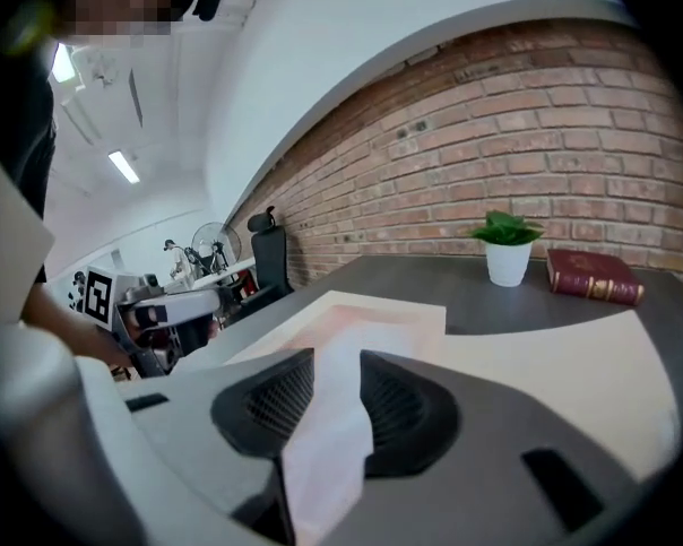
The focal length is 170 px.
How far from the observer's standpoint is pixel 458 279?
1.293ft

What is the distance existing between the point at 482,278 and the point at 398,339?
298 millimetres

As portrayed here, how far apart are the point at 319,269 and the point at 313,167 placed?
0.656 metres

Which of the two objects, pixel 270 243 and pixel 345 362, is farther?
pixel 270 243

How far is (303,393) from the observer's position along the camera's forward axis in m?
0.095

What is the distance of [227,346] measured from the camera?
37.1cm

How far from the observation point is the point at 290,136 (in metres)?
0.695

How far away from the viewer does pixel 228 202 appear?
1.899m

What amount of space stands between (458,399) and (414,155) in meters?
0.654

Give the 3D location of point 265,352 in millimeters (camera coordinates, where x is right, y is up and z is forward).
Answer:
(-117, -122, 238)

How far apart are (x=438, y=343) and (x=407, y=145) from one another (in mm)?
603

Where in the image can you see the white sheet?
(330,436)

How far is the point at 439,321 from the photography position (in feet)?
0.772

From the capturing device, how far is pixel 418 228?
589mm

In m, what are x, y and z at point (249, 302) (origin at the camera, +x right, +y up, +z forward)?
(-0.526, -0.170, 0.907)

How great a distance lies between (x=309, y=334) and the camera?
0.926 feet

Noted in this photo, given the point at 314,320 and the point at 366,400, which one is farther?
the point at 314,320

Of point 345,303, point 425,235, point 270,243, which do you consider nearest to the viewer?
point 345,303
